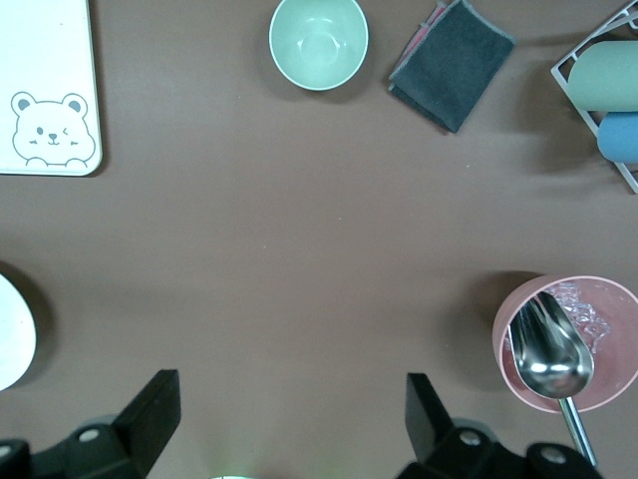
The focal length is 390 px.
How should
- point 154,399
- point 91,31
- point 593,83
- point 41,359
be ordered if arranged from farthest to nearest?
point 41,359 > point 91,31 > point 593,83 > point 154,399

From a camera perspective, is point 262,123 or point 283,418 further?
point 283,418

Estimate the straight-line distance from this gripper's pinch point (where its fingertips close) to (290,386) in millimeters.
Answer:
481

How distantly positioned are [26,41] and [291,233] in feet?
1.427

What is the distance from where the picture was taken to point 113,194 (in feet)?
1.812

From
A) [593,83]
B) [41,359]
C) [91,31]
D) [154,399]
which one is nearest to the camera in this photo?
[154,399]

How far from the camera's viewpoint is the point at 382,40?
0.506 m

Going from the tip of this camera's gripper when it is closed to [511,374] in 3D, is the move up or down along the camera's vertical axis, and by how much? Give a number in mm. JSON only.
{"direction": "down", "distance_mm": 126}

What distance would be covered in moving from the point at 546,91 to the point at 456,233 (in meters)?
0.224

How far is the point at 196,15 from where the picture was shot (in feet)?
1.649

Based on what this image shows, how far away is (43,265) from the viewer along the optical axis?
0.576m

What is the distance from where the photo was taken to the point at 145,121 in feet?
1.741

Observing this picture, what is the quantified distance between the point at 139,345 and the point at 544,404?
0.599m

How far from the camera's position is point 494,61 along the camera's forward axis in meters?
0.500

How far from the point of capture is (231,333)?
59.5 centimetres

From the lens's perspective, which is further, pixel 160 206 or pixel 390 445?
pixel 390 445

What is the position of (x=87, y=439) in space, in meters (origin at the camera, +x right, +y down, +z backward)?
(-0.063, 0.053, -0.103)

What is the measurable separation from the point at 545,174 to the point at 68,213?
2.258ft

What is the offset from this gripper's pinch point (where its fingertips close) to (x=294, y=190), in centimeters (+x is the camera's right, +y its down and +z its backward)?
(-2.7, -13.2, -38.5)

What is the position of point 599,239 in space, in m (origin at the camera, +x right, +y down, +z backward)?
(0.406, -0.003, -0.557)

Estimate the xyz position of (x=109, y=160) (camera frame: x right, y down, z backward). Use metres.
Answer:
(-0.301, -0.114, -0.542)

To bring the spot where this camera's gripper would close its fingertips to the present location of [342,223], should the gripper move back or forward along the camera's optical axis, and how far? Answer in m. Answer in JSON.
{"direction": "forward", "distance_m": 0.394}

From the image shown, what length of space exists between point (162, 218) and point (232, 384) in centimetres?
28.2

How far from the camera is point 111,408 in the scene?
0.624 metres

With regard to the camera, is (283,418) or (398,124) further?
(283,418)

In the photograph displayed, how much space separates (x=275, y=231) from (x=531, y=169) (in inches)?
14.67

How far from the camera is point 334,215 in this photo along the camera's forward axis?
1.821ft
